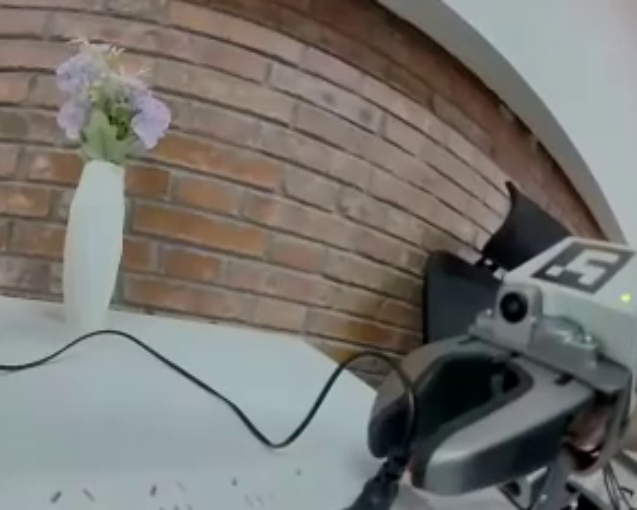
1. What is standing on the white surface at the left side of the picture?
It is a white vase with light purple flowers in it.
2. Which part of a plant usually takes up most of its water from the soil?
The roots take up most of a plant's water from the soil.
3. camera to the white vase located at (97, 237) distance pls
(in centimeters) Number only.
34.7
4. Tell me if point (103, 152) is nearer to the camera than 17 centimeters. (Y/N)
N
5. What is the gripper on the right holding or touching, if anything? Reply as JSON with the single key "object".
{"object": "black cable"}
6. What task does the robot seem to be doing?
Handling a black cable
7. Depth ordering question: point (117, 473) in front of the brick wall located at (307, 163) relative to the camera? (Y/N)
Y
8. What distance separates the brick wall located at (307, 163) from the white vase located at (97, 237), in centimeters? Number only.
40.5
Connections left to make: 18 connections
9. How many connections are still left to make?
18 connections
